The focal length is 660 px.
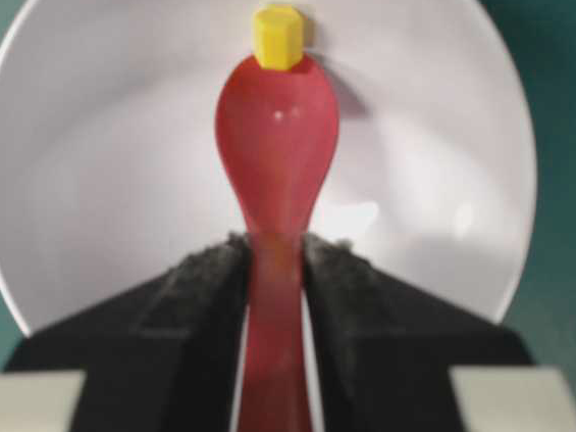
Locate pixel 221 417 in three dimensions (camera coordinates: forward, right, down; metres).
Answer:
(0.113, -0.011, 0.035)

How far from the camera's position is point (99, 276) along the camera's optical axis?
217mm

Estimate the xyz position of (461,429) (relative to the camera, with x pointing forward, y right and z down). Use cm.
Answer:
(6.8, 1.8, 2.2)

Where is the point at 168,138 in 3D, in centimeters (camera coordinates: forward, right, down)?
(23.5, -4.2, -2.7)

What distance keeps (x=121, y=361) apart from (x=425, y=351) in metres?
0.037

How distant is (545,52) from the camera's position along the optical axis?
0.233 m

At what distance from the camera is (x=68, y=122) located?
0.696 feet

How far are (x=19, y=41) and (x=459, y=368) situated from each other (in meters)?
0.162

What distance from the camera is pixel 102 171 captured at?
0.224 meters

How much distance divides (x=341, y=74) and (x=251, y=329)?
4.66 inches

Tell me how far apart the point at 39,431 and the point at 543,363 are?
221 mm

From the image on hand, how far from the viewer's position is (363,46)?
0.694 ft

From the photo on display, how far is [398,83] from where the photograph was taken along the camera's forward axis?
21.2 cm

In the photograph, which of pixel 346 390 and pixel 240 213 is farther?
pixel 240 213

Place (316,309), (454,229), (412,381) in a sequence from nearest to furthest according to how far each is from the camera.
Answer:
(412,381)
(316,309)
(454,229)

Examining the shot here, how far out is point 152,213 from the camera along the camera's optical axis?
0.233 meters

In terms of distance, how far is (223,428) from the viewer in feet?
0.381

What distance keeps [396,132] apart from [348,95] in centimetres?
2.0

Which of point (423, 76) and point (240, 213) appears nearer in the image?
point (423, 76)

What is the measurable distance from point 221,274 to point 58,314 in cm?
10.7

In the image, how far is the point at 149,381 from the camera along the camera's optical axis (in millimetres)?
78

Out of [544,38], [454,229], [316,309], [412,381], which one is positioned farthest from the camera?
[544,38]

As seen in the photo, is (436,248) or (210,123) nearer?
(436,248)
